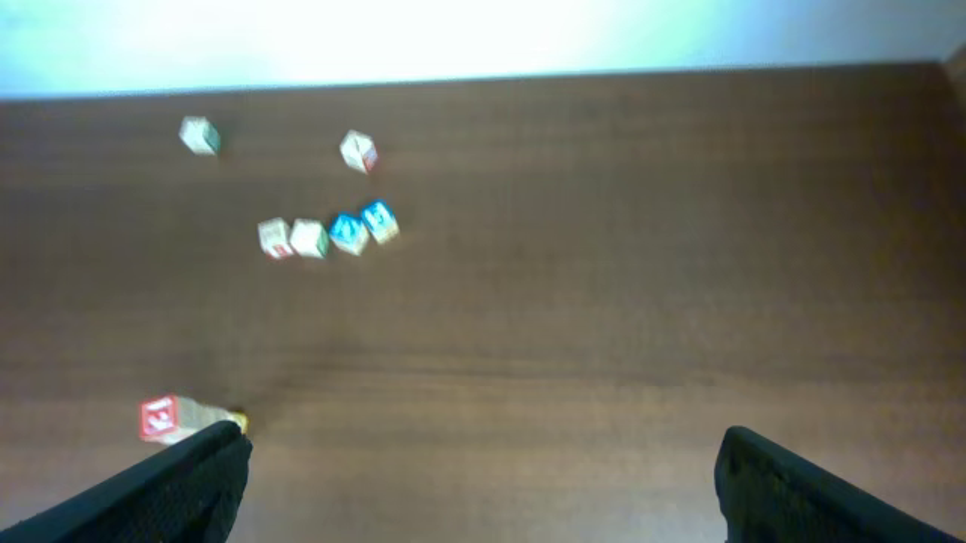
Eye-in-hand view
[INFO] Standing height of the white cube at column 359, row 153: 3.2 cm.
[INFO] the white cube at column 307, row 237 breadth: 4.2 cm.
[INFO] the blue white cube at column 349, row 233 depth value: 56.3 cm.
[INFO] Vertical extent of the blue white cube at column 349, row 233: 3.1 cm.
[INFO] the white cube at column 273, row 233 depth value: 56.6 cm.
